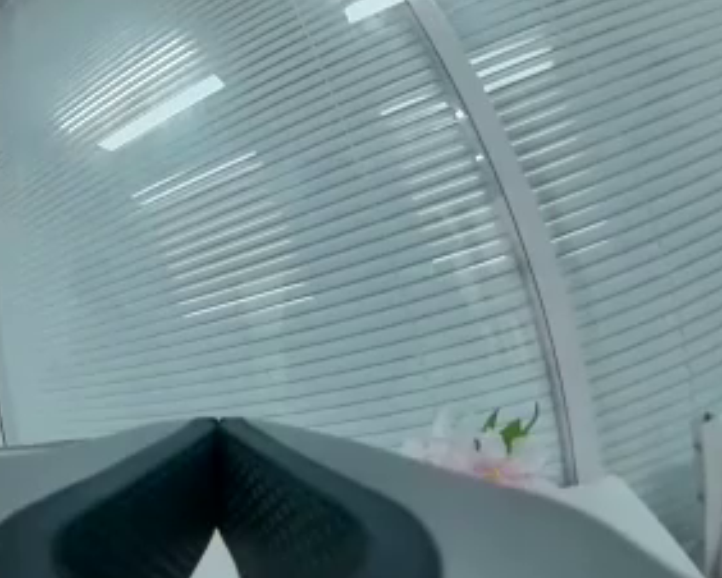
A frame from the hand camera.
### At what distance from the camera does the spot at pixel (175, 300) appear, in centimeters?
Close to 55.1 centimeters.

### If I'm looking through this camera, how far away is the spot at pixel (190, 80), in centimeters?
Its depth is about 54.7 centimeters.

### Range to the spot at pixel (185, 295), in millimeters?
That's 548 millimeters.

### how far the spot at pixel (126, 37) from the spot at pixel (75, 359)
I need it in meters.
They're about 0.655 meters apart.

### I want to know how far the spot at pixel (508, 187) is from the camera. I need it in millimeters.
467 millimeters from the camera.

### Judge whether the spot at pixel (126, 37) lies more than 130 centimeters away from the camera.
No

